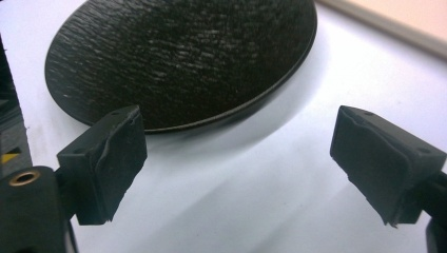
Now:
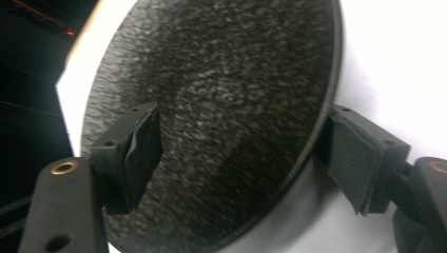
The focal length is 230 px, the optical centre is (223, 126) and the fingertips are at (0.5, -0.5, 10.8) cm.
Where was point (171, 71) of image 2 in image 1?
[174, 23]
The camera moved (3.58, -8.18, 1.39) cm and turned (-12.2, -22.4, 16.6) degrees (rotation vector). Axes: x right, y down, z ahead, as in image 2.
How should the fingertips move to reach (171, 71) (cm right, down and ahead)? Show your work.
In image 1: (174, 23)
Lens distortion: small
Without the rotation = (174, 23) rotated by (12.2, 22.4, -16.6) degrees = (226, -30)
Shift in y = -30 - 71 = -101 px
Pixels from centre = -30 - 126 = -156 px
Depth = (focal length * move down - pixels from centre * move ahead) / shift = (230 * (-8.18) - (-156) * 1.39) / (-101) = (-1881.4 - (-216.84)) / (-101) = -1664.56 / (-101) = 16.5 cm
Right of the camera = (x - centre x) * depth / focal length = (171 - 223) * 16.5 / 230 = -3.7 cm
Down from the camera = (y - centre y) * depth / focal length = (71 - 126) * 16.5 / 230 = -3.9 cm
From the fingertips = (right, down, depth) - fingertips = (-3.7, -3.9, 16.5) - (0.5, -0.5, 10.8) = (-4.2, -3.4, 5.7) cm
Between the fingers? no
